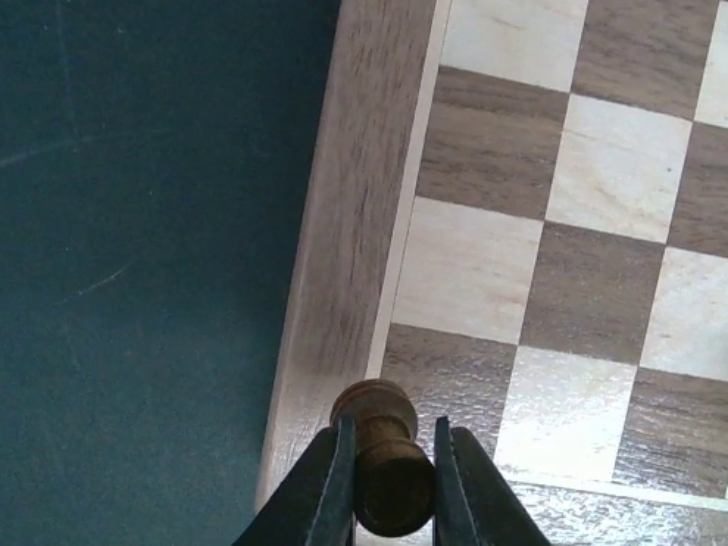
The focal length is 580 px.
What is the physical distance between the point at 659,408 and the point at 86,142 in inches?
6.25

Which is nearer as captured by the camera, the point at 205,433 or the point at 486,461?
the point at 486,461

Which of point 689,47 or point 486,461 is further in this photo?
point 689,47

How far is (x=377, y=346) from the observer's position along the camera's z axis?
0.134 meters

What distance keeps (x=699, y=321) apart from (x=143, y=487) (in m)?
0.151

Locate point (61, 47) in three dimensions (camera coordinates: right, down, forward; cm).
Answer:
(-7.7, -5.7, 14.7)

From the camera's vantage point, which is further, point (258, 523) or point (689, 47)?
point (689, 47)

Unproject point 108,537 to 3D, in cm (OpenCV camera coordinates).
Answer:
(-7.0, 7.2, 16.1)

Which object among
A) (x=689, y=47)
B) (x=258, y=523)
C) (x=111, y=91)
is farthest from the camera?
(x=111, y=91)

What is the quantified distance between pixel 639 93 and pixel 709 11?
25 millimetres

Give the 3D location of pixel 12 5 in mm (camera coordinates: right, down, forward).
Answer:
(-88, -67, 146)

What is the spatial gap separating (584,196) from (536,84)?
0.028m

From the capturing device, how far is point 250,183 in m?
0.152

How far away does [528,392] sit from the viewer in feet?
0.446

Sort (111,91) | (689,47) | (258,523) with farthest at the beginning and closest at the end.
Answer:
(111,91) → (689,47) → (258,523)

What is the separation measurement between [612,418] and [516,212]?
0.056 metres

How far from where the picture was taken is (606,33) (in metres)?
0.127

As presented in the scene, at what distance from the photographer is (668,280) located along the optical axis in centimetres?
13.4

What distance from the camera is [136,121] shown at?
150mm

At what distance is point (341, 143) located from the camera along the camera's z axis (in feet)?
0.420

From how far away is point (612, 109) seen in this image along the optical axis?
12.9 centimetres

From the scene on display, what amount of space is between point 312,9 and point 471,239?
73 millimetres

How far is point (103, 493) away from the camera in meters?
0.160
